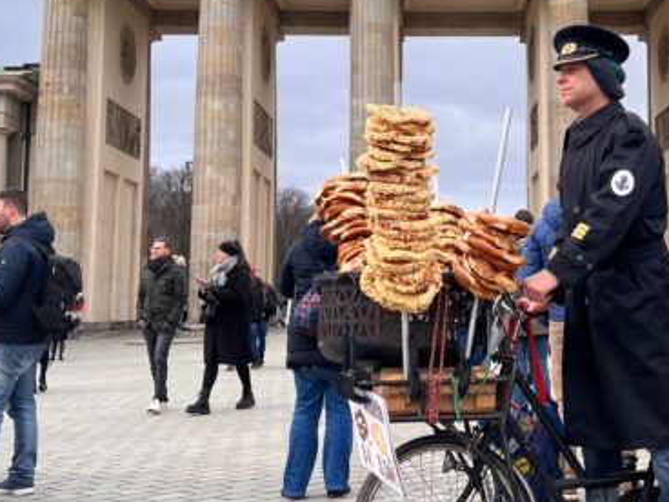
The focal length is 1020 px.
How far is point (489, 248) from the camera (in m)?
3.879
